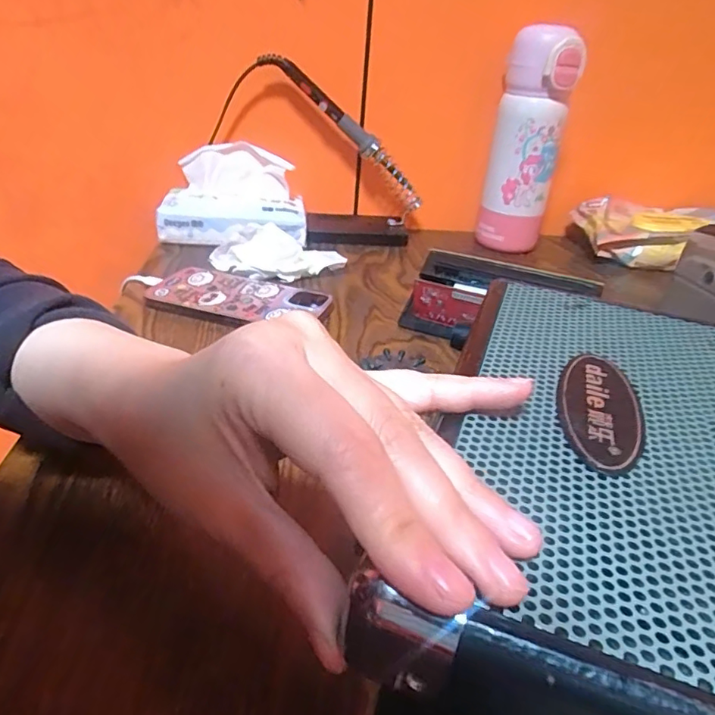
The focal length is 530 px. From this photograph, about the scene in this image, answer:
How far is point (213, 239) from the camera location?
1.835 feet

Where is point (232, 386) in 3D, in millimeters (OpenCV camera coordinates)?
(-30, 7, 131)

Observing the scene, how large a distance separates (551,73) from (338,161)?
24.2 cm

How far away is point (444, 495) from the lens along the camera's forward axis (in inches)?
4.86

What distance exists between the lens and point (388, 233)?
1.996 ft

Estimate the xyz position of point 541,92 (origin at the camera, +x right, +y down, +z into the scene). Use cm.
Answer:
(17.3, -25.0, 50.3)

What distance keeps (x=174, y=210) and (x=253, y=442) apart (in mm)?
484

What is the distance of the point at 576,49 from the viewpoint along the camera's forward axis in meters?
0.462

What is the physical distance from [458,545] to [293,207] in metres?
0.512

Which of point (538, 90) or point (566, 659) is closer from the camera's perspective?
point (566, 659)

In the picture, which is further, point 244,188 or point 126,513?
point 244,188

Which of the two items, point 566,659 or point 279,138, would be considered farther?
point 279,138

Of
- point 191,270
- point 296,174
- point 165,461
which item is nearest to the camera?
point 165,461

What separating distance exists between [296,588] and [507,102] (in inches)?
21.04

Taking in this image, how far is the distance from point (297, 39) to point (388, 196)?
204 mm

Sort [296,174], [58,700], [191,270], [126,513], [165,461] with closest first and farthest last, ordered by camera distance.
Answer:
[165,461] < [58,700] < [126,513] < [191,270] < [296,174]

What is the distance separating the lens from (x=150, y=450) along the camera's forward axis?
153 mm

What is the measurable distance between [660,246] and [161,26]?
22.99 inches

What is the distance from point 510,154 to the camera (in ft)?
1.783

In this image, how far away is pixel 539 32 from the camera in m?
0.480

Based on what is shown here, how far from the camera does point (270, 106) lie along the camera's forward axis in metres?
0.600

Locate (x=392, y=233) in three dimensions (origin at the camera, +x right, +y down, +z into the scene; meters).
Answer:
(0.040, -0.141, 0.608)

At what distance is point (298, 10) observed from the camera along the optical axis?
57.1 cm
